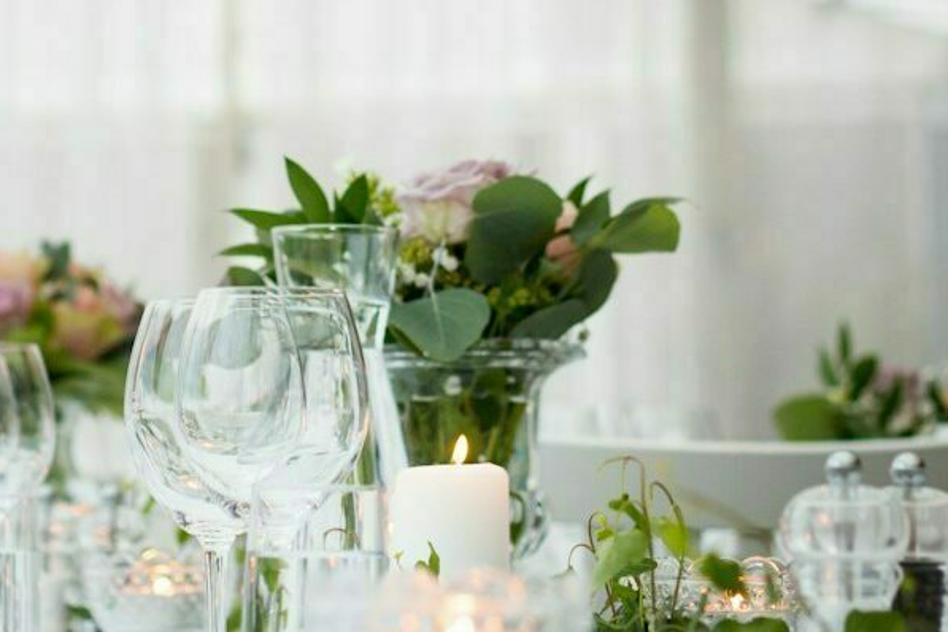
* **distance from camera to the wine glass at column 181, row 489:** 1.48m
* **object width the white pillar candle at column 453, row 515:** 0.07m
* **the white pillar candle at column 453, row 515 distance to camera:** 1.49m
